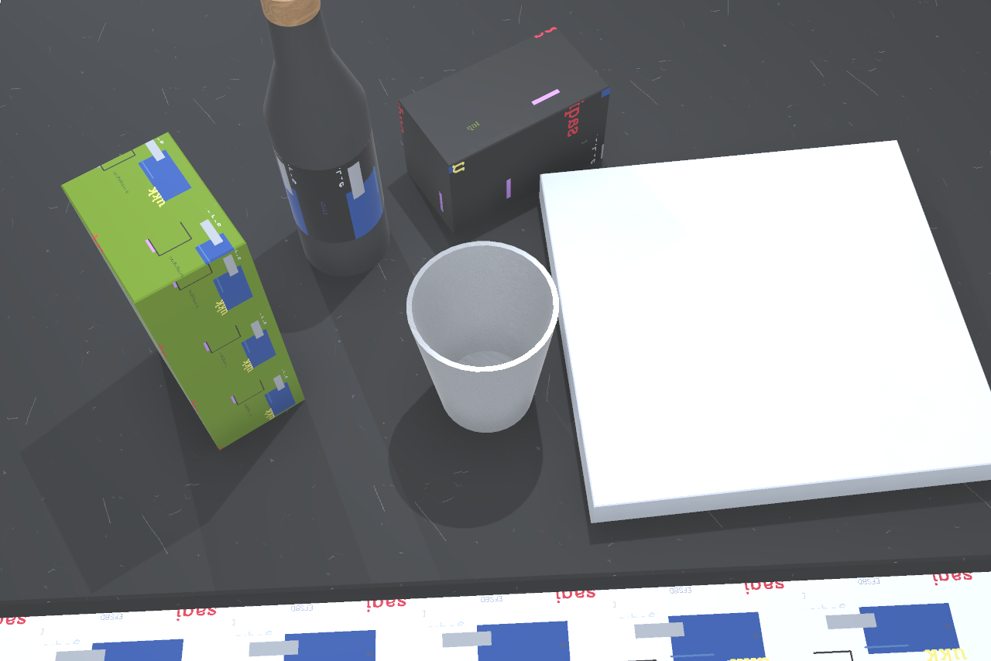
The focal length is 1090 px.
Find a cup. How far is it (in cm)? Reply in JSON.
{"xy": [483, 328], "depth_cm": 68.2}
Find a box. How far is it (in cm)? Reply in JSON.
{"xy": [190, 285], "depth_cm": 53.6}
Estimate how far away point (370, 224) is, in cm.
70.1
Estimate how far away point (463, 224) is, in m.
0.75
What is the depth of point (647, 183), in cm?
73.6
